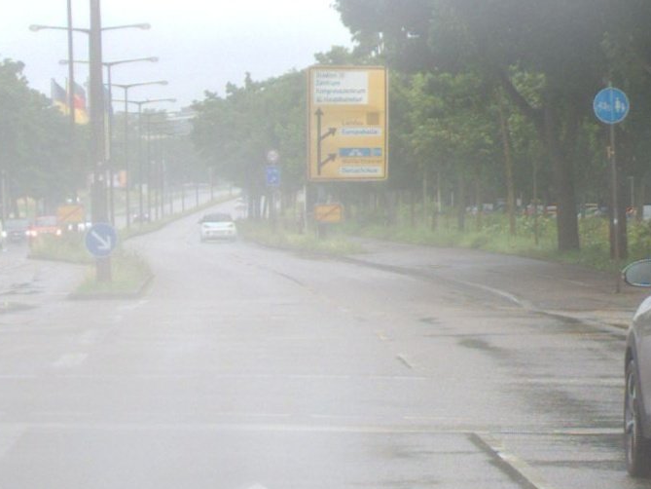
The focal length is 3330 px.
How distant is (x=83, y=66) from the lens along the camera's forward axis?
57.9 metres

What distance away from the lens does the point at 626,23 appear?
243 ft

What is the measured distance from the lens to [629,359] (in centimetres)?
1586

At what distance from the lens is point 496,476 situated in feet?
62.3

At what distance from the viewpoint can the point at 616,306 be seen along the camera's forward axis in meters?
15.8

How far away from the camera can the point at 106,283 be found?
2207 inches

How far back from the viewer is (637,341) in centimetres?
1590
